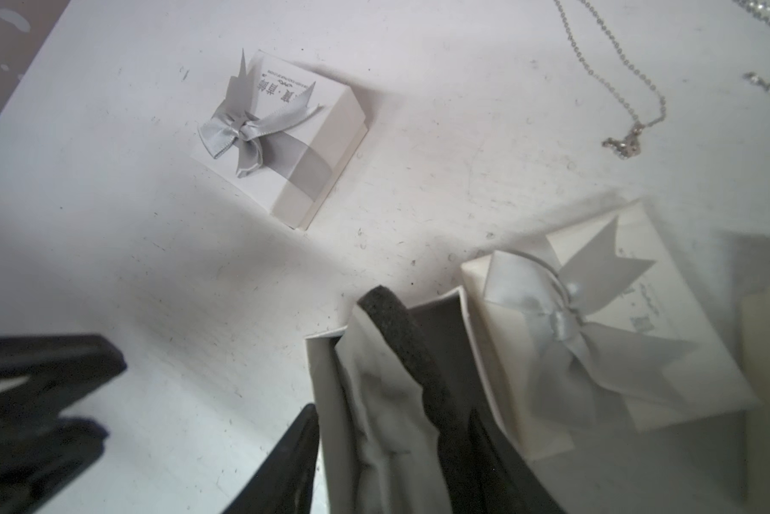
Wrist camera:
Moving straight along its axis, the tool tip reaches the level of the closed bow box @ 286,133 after 10 cm.
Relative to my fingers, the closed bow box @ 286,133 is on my left.
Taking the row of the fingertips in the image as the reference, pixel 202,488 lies below it.
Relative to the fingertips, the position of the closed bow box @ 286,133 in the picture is higher.
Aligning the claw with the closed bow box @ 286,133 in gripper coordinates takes 6 cm left and 7 cm up.
